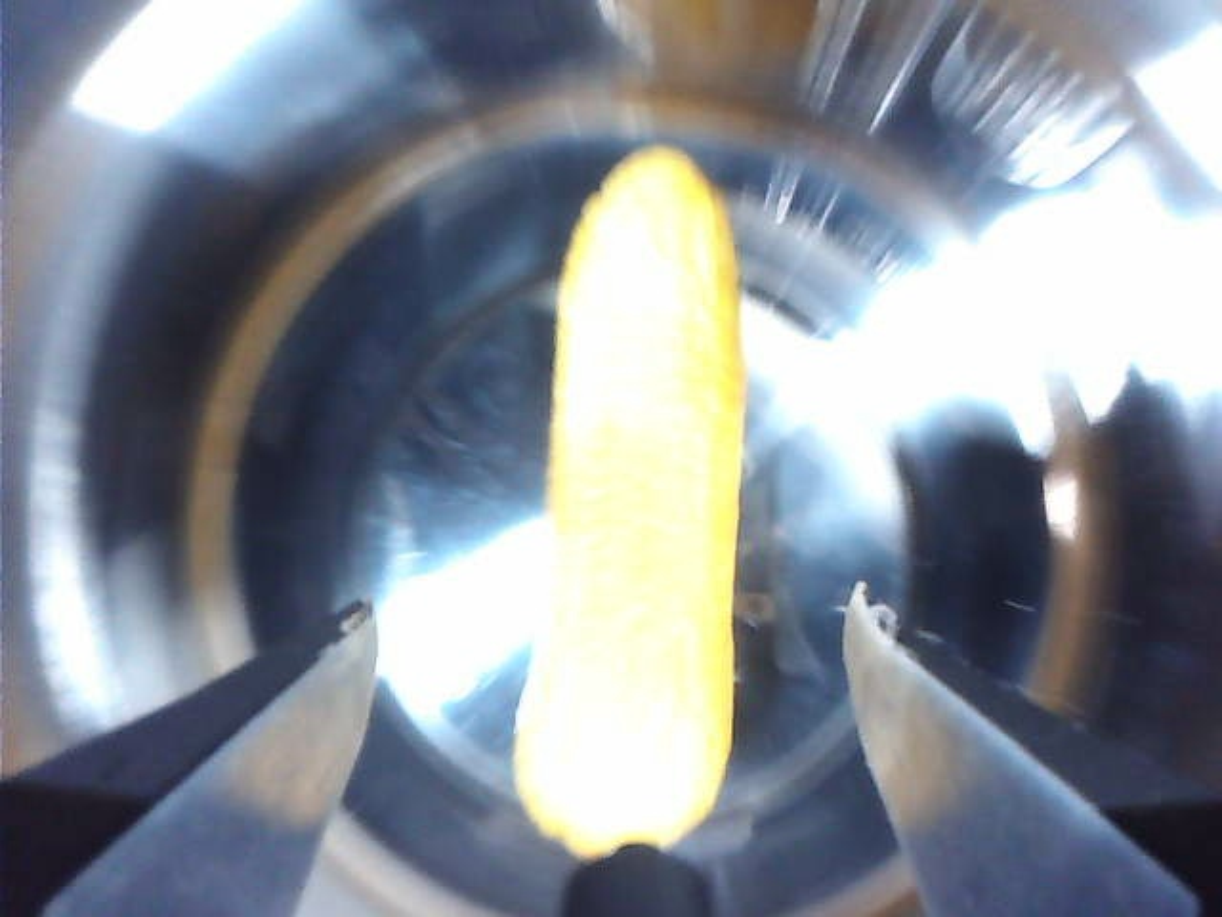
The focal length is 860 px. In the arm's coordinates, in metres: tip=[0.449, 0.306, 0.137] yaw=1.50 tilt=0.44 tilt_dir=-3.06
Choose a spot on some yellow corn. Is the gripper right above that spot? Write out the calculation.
Yellow corn: at (640, 497)
Where the gripper would land: (636, 600)
Offset right in the picture ≈ 0.001 m
Offset up in the picture ≈ 0.020 m
Picture right, in the arm's axes = (cos(yaw), sin(yaw)) = (cos(1.50), sin(1.50)) = (0.071, 0.997)
Picture up, in the arm's axes = (-sin(yaw), cos(yaw)) = (-0.997, 0.071)
Move = offset right × picture right + offset up × picture up = 0.001 × (0.071, 0.997) + 0.020 × (-0.997, 0.071) = (-0.020, 0.002) m
New position = tip + move = (0.449, 0.306) + (-0.020, 0.002) = (0.429, 0.308) m
Length of the move = √((-0.020)² + 0.002²) = 0.02010 m
Lined up (within 0.02 m)? 0.02010 ≥ 0.02, so no
